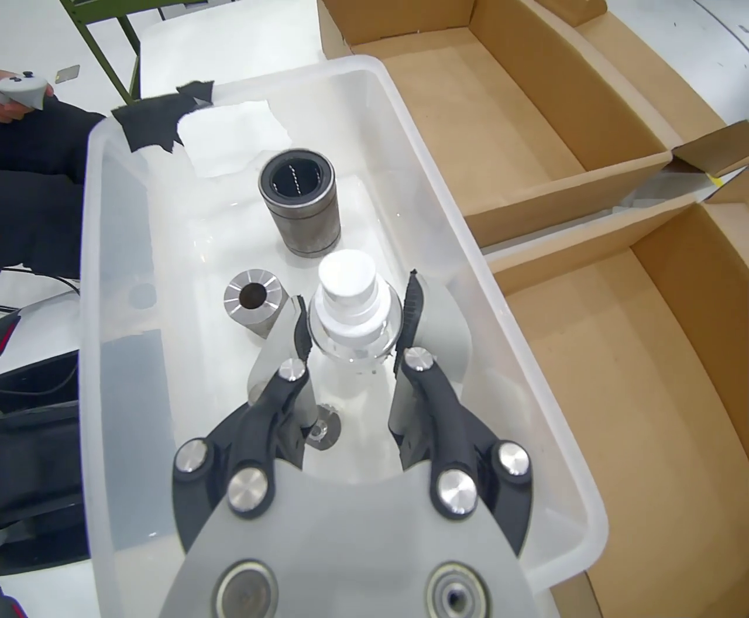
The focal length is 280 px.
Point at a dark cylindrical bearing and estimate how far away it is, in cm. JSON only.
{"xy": [297, 181], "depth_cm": 20.7}
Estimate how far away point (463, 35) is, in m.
0.342
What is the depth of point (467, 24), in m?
0.344
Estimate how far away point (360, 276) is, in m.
0.092
